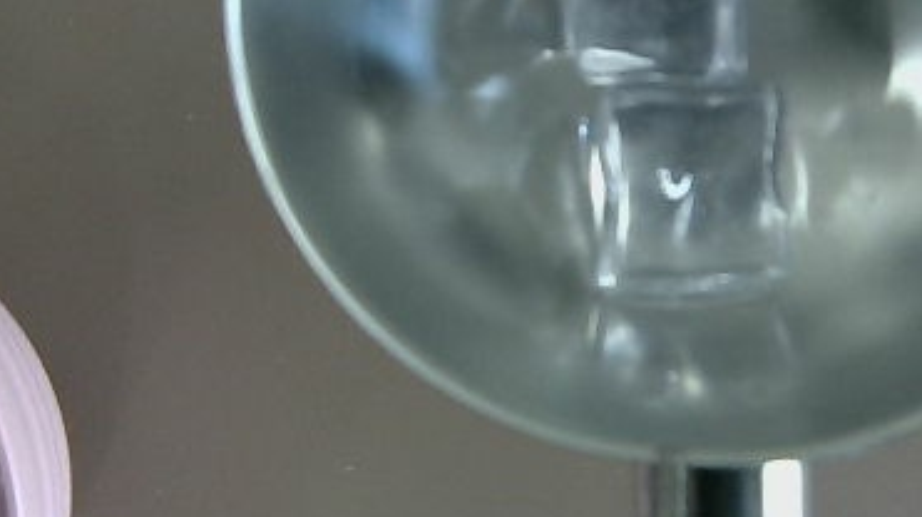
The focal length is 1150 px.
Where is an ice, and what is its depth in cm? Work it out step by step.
Location: (684, 200)
Opposite edges: (680, 85), (690, 296)
Span in the image = √((690 - 680)² + (296 - 85)²) = 211 px
Real span ≈ 1.9 cm
Depth = focal length · real span / span in the image = 1150 · 1.9 / 211 = 10.4 cm
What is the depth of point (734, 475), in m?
0.085
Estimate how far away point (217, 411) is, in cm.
37.9
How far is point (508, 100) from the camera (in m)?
0.108
